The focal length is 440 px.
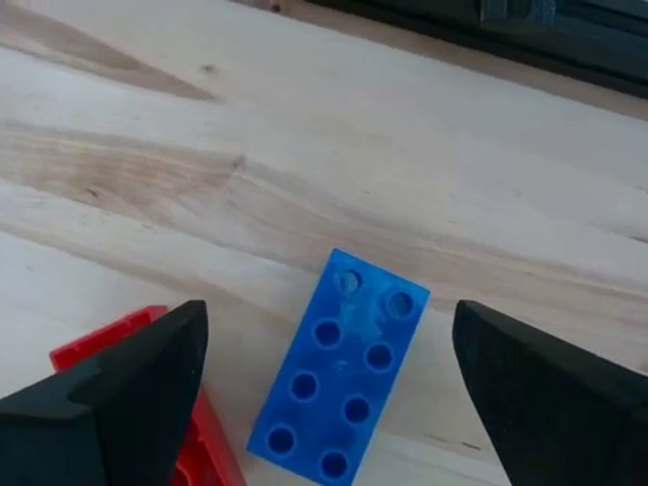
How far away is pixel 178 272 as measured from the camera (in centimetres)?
14.9

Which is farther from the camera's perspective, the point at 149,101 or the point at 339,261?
the point at 149,101

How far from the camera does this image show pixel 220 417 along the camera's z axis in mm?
143

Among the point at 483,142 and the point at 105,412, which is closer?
the point at 105,412

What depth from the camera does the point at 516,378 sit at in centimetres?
8.4

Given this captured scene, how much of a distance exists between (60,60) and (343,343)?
14.6 centimetres

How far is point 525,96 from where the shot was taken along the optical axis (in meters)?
0.17

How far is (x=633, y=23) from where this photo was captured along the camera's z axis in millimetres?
157

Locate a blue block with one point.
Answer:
[342, 367]

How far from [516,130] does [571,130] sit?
2.1 centimetres

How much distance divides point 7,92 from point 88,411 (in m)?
0.15

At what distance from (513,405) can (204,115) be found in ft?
0.44

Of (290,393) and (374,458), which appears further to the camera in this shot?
(374,458)

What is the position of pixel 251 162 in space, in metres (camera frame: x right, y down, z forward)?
(-0.026, -0.029, 0.156)

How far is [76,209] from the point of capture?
0.490ft

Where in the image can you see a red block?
(104,336)

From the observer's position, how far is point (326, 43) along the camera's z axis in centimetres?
16.5

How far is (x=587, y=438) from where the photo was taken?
6.8 centimetres

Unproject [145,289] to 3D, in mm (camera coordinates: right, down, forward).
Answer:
(-62, 16, 147)
